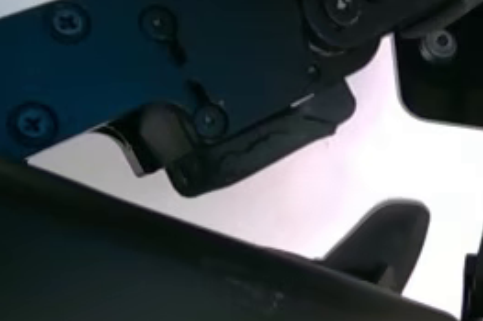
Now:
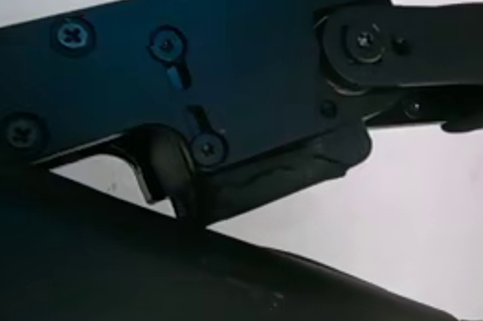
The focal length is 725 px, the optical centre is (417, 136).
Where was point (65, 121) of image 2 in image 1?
on the gripper
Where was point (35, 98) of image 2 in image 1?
on the gripper
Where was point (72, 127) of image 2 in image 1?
on the gripper
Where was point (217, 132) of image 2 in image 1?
on the gripper
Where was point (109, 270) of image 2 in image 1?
on the gripper
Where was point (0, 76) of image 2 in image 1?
on the gripper
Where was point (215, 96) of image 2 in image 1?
on the gripper
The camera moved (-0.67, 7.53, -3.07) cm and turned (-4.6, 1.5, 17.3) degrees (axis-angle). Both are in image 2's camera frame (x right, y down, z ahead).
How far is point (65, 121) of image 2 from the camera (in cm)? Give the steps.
Match in image 1: it moves with the camera, so can't triangulate
Depth ≈ 7.1 cm
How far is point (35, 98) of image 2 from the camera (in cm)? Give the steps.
Match in image 1: it moves with the camera, so can't triangulate
Depth ≈ 6.9 cm
